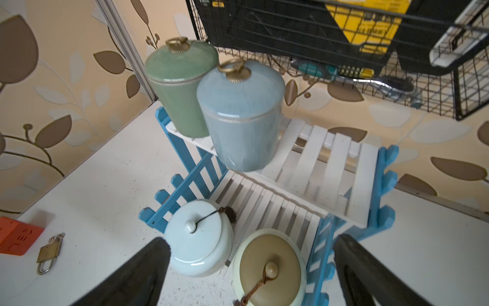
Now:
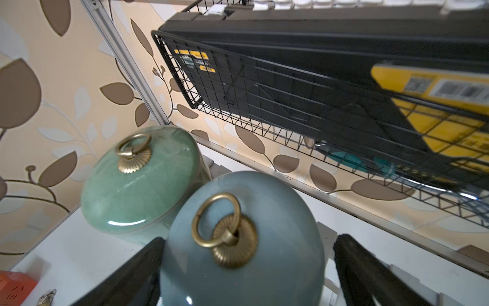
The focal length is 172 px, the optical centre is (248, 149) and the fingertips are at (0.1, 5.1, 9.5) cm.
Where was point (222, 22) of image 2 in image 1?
out of view
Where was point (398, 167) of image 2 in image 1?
[339, 68]
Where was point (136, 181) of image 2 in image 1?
[183, 57]
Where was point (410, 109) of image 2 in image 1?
[334, 11]
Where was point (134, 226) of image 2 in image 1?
[179, 81]
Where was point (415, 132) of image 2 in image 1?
[339, 28]
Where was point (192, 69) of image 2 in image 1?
[206, 6]
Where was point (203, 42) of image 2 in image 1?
out of view
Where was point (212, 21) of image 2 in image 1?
out of view
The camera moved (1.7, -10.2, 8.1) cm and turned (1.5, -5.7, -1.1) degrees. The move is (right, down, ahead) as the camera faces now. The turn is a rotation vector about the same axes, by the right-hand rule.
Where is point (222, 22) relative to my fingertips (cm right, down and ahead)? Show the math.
In image 1: out of view, so can't triangulate
Estimated depth ≈ 11.9 cm
Right of the camera ≈ -1.8 cm
Down from the camera ≈ -8.2 cm
From the fingertips = (right, down, depth) − fingertips = (-1.8, -8.2, 11.9) − (0.1, 5.1, 9.5) = (-1.9, -13.3, 2.4) cm
If I closed now, would that point be between the fingertips? no
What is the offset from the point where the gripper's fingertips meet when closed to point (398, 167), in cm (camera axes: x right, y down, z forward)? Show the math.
In image 1: (339, 68)
Lens distortion: small, but non-square pixels can throw off triangulation
Estimated depth ≈ 12.9 cm
Right of the camera = (x − centre x) × depth ÷ focal length = (398 − 248) × 12.9 ÷ 172 = 11.2 cm
Down from the camera = (y − centre y) × depth ÷ focal length = (167 − 149) × 12.9 ÷ 172 = 1.4 cm
From the fingertips = (right, down, depth) − fingertips = (11.2, 1.4, 12.9) − (0.1, 5.1, 9.5) = (11.1, -3.7, 3.4) cm
If I closed now, would that point be between the fingertips? no
